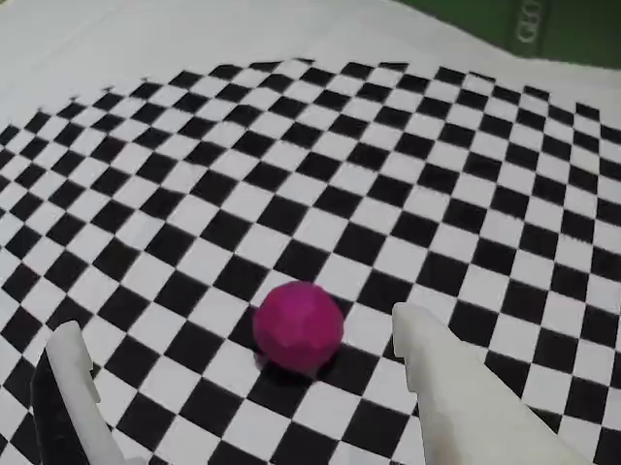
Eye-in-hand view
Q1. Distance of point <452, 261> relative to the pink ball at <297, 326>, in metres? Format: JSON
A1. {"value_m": 0.090}

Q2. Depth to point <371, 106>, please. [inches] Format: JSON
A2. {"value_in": 12.5}

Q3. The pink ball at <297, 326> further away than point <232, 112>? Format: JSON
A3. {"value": false}

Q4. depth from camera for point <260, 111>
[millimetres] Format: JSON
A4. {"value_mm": 308}

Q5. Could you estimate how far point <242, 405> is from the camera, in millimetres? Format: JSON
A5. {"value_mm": 190}

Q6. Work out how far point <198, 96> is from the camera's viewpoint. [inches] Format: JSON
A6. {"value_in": 12.5}

